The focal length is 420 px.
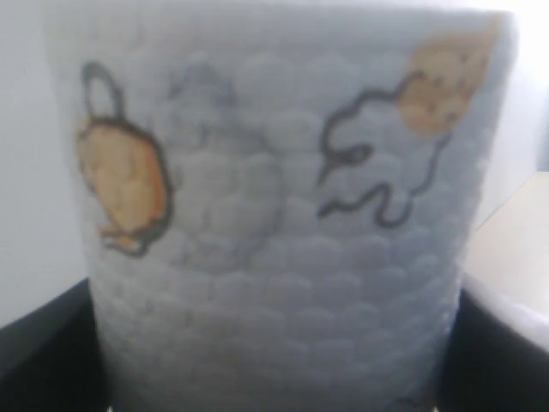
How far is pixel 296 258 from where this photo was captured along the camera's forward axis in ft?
0.193

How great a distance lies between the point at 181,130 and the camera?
5.3 centimetres

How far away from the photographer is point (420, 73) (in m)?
0.053

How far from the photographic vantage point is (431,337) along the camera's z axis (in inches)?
2.91

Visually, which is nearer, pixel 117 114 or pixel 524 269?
pixel 117 114

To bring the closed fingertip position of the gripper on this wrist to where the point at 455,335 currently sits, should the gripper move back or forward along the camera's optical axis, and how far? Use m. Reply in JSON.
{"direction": "back", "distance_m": 0.037}

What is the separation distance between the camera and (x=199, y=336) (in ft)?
0.210

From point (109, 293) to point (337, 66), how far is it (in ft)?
0.170

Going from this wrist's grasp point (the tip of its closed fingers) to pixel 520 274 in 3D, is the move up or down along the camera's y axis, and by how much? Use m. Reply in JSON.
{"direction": "down", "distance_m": 0.163}

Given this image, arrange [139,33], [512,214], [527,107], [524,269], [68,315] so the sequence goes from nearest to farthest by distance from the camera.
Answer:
[139,33]
[68,315]
[524,269]
[512,214]
[527,107]

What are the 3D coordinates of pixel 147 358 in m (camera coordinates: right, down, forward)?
(-0.021, 0.028, 0.069)

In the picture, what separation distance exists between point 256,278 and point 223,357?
13 mm

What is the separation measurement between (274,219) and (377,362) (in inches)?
1.12

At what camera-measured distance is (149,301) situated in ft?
0.214

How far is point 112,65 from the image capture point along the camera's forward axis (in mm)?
53

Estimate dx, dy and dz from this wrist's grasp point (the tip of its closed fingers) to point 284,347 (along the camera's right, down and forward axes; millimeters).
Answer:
(0, -8, -57)

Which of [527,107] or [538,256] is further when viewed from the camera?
[527,107]

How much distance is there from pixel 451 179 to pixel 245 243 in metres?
0.031

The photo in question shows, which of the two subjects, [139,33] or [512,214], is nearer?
[139,33]

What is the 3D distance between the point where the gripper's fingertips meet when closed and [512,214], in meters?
1.414

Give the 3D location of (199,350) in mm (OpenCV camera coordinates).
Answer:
(-11, 24, 64)

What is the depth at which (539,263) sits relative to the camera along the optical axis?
0.990 metres

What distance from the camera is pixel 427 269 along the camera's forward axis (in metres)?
0.066

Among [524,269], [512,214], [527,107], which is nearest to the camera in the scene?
[524,269]

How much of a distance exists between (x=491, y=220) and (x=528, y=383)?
137.2 centimetres

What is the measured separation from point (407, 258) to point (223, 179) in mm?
30

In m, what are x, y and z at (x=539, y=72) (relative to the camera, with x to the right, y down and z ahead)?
(1.001, -0.429, 1.603)
